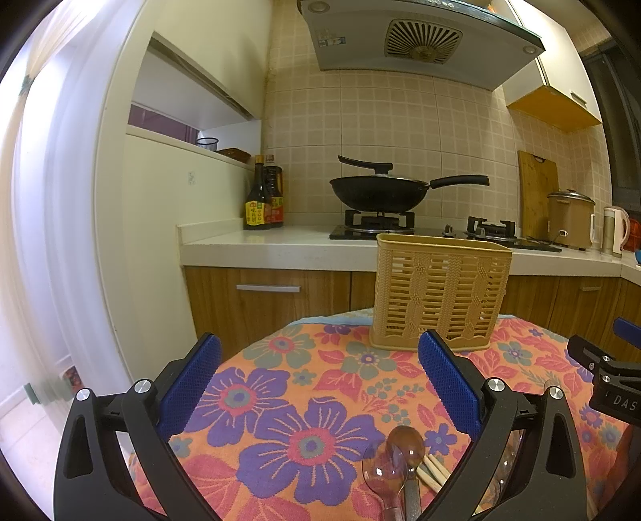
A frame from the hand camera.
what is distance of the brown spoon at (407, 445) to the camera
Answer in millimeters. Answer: 159 millimeters
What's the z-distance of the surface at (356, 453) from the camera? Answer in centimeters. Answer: 15.8 centimeters
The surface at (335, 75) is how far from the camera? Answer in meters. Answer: 0.904 meters
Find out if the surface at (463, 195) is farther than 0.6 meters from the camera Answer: yep
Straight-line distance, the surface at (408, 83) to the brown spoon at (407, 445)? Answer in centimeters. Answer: 128.3 centimeters
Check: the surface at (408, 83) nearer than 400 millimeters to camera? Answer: nope
